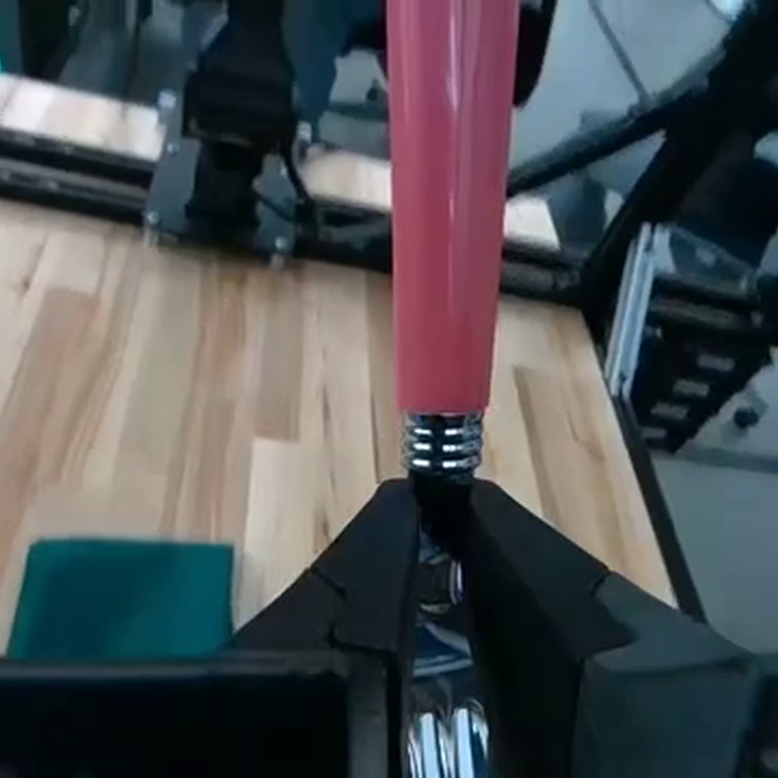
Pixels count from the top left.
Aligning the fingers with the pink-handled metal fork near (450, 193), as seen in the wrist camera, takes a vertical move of 49 mm up.
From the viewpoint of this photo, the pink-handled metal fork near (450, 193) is 83 mm away.
